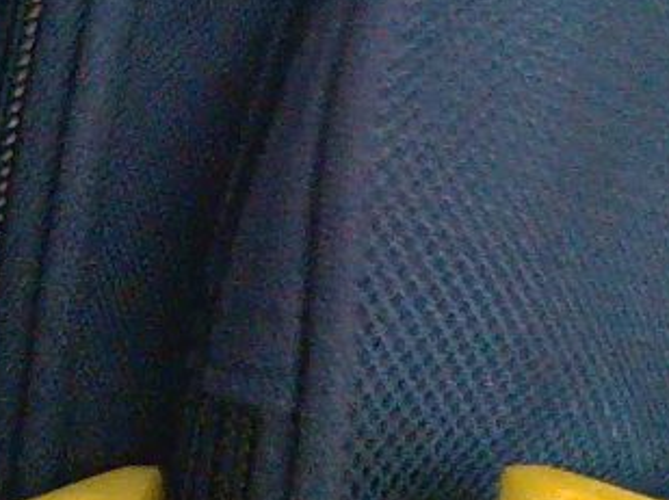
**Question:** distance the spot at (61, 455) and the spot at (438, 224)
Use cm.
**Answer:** 4.5 centimeters

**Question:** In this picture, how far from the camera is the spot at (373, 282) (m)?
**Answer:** 0.087 meters

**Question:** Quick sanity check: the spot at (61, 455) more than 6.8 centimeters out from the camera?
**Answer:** yes

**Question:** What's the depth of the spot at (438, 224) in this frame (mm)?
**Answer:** 90 millimeters

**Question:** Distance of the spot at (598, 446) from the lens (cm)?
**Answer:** 11.5 centimeters

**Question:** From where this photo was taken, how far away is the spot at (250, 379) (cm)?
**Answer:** 8.5 centimeters

